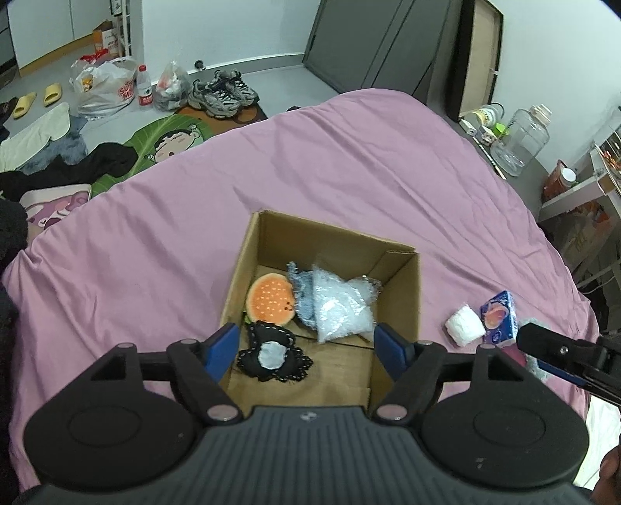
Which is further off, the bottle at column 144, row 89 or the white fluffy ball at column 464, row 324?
The bottle.
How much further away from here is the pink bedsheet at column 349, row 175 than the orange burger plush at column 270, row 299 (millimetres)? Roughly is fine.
Roughly 144 mm.
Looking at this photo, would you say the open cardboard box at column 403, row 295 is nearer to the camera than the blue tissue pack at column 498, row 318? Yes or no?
Yes.
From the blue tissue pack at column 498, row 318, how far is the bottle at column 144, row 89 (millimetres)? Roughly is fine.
Roughly 1361 mm.
